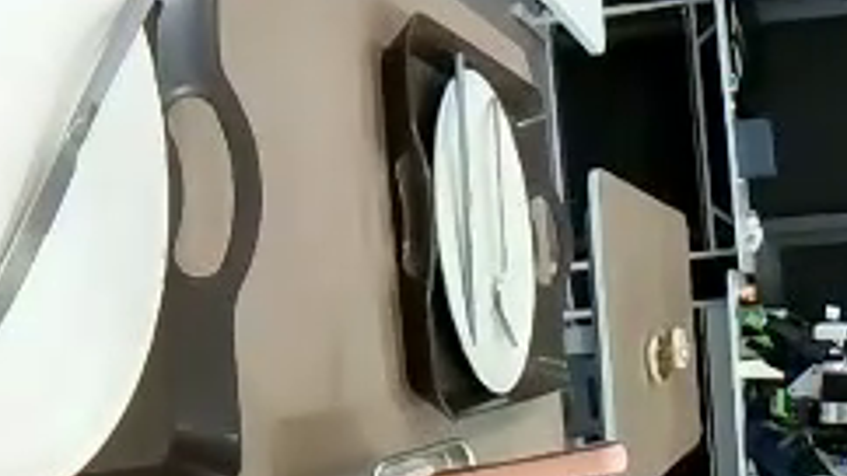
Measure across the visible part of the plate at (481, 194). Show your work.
Physical span ≈ 25.7 cm
Edges: (466, 67), (499, 395)
Span in pixels = √((499 − 466)² + (395 − 67)²) = 330 px
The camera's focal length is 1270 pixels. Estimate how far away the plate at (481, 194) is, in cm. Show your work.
Distance = focal length × physical span ÷ span in pixels = 1270 × 25.7 ÷ 330 = 98.9 cm
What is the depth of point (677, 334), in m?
2.936
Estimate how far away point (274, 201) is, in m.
0.665
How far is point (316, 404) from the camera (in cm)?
70.6
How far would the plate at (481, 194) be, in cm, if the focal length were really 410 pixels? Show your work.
Distance = focal length × physical span ÷ span in pixels = 410 × 25.7 ÷ 330 = 31.9 cm
